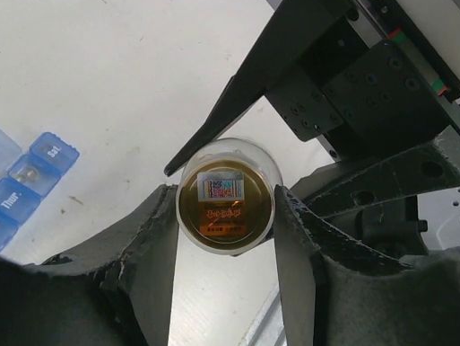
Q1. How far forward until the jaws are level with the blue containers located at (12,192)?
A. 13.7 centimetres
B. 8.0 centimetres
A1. B

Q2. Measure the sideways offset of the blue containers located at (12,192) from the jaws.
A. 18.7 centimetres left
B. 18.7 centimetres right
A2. A

